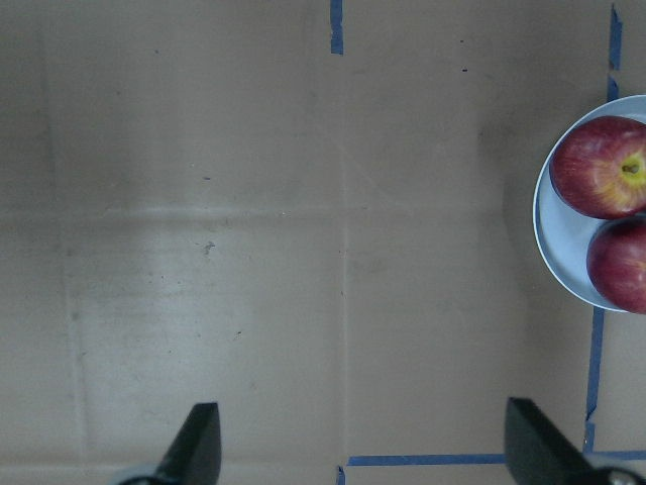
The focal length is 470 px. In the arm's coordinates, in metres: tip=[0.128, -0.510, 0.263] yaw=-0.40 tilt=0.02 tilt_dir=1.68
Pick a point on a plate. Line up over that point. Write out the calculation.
Plate: at (563, 231)
Going straight down, the gripper lands at: (342, 285)
Gap right in the picture ≈ 0.193 m
Gap up in the picture ≈ 0.045 m
Picture right, in the arm's axes = (cos(yaw), sin(yaw)) = (cos(-0.40), sin(-0.40)) = (0.921, -0.389)
Picture up, in the arm's axes = (-sin(yaw), cos(yaw)) = (0.389, 0.921)
Move = gap right × picture right + gap up × picture up = 0.193 × (0.921, -0.389) + 0.045 × (0.389, 0.921) = (0.195, -0.034) m
Goal = tip + move = (0.128, -0.510) + (0.195, -0.034) = (0.323, -0.544) m
Distance to move = √(0.195² + (-0.034)²) = 0.198 m
Lined up before the move (within 0.02 m)? 0.198 ≥ 0.02, so no
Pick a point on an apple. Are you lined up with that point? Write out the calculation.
Apple: at (598, 164)
Going straight down, the gripper lands at: (342, 285)
Gap right in the picture ≈ 0.185 m
Gap up in the picture ≈ 0.098 m
Picture right, in the arm's axes = (cos(yaw), sin(yaw)) = (cos(-0.40), sin(-0.40)) = (0.921, -0.389)
Picture up, in the arm's axes = (-sin(yaw), cos(yaw)) = (0.389, 0.921)
Move = gap right × picture right + gap up × picture up = 0.185 × (0.921, -0.389) + 0.098 × (0.389, 0.921) = (0.209, 0.018) m
Goal = tip + move = (0.128, -0.510) + (0.209, 0.018) = (0.337, -0.492) m
Distance to move = √(0.209² + 0.018²) = 0.210 m
Lined up (within 0.02 m)? 0.210 ≥ 0.02, so no
